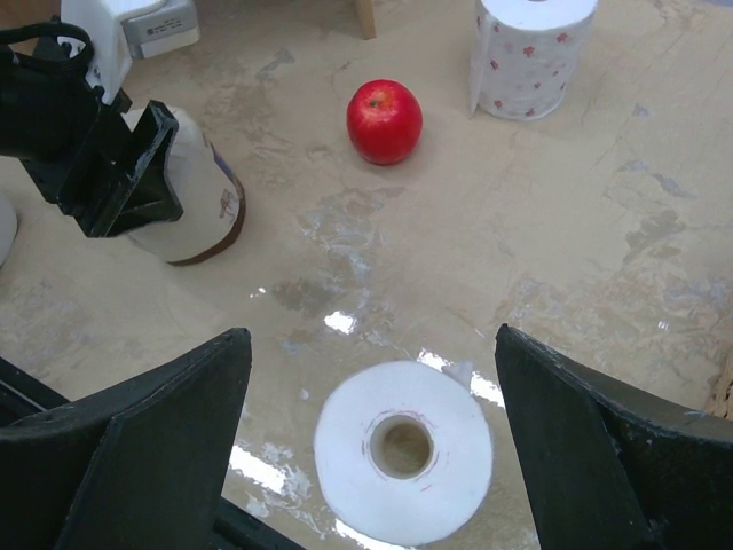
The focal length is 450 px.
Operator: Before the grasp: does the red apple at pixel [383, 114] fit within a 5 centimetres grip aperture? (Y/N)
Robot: N.
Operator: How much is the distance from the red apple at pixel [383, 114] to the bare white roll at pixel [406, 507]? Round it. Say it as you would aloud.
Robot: Thirty-three centimetres.
